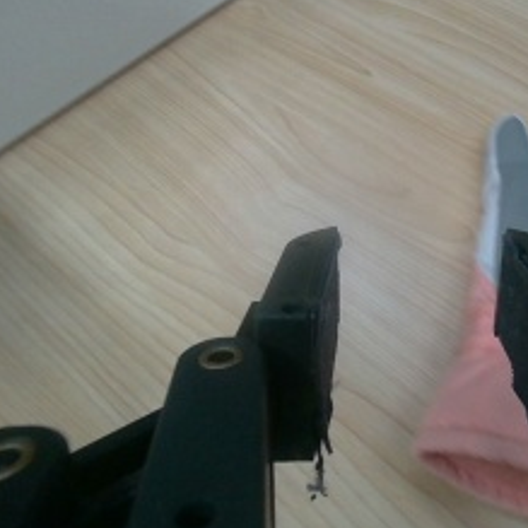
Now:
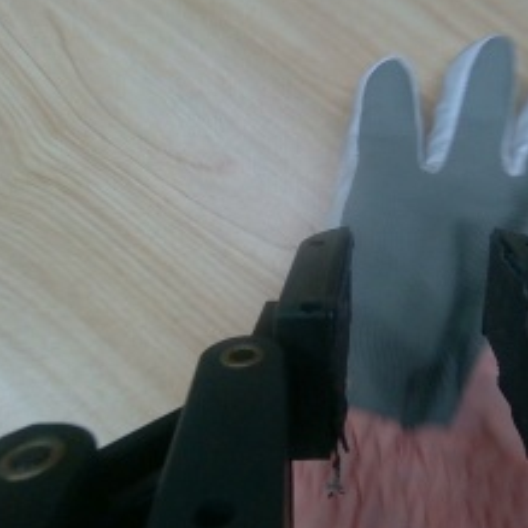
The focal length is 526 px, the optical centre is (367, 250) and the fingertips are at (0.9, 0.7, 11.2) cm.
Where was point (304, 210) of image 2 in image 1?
[463, 217]
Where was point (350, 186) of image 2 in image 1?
[499, 194]
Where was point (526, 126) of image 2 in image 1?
out of view
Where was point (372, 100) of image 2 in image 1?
[502, 141]
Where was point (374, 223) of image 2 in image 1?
[519, 215]
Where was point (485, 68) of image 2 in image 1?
out of view
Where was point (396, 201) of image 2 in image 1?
out of view
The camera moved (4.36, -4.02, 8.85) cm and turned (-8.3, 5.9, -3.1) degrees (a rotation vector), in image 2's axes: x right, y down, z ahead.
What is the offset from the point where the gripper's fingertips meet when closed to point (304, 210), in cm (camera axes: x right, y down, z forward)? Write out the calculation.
In image 1: (463, 217)
Lens distortion: small
With the camera's turn undone = (463, 217) rotated by (8.3, -5.9, 3.1) degrees = (413, 144)
Parallax in x = 413 - 304 = 109 px
Pixels from centre = 413 - 367 = 46 px
Depth = (focal length × move right - pixels from centre × move ahead) / parallax = (526 × 4.36 - 46 × 8.85) / 109 = (2293.36 - 407.1) / 109 = 1886.26 / 109 = 17.3 cm
Right of the camera = (x - centre x) × depth / focal length = (304 - 367) × 17.3 / 526 = -2.1 cm
Down from the camera = (y - centre y) × depth / focal length = (210 - 250) × 17.3 / 526 = -1.3 cm
Offset = (right, down, depth) - fingertips = (-2.1, -1.3, 17.3) - (0.9, 0.7, 11.2) = (-3.0, -2.0, 6.1) cm
Between the fingers? no
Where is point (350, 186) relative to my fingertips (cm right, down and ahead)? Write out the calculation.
In image 1: (499, 194)
Lens distortion: small
With the camera's turn undone = (499, 194) rotated by (8.3, -5.9, 3.1) degrees = (450, 123)
Parallax in x = 450 - 350 = 100 px
Pixels from centre = 450 - 367 = 83 px
Depth = (focal length × move right - pixels from centre × move ahead) / parallax = (526 × 4.36 - 83 × 8.85) / 100 = (2293.36 - 734.55) / 100 = 1558.81 / 100 = 15.6 cm
Right of the camera = (x - centre x) × depth / focal length = (350 - 367) × 15.6 / 526 = -0.5 cm
Down from the camera = (y - centre y) × depth / focal length = (186 - 250) × 15.6 / 526 = -1.9 cm
Offset = (right, down, depth) - fingertips = (-0.5, -1.9, 15.6) - (0.9, 0.7, 11.2) = (-1.4, -2.6, 4.4) cm
Between the fingers? no
